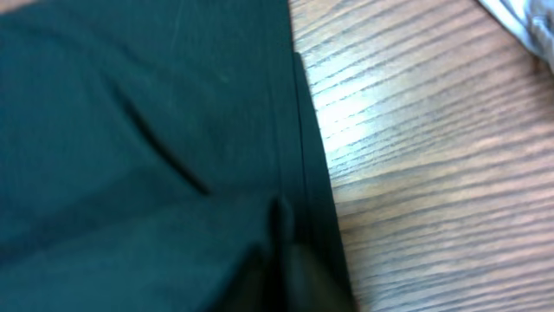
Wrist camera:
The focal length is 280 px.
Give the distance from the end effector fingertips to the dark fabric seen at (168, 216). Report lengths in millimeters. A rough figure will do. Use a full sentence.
From the fingertips, the distance to the dark fabric comes to 132 mm.

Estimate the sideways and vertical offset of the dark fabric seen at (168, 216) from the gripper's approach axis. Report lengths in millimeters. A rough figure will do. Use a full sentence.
It's 77 mm to the left and 53 mm down in the gripper's frame.

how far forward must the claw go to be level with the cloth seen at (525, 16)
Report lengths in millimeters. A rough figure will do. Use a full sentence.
The remaining forward travel before the fingers are even with the cloth seen at (525, 16) is 99 mm.

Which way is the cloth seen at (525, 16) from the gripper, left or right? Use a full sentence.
Aligning the TCP with the cloth seen at (525, 16) requires a shift to the right.

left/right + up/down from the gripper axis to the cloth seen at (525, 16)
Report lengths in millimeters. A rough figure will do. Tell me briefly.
Move 137 mm to the right and 77 mm up.

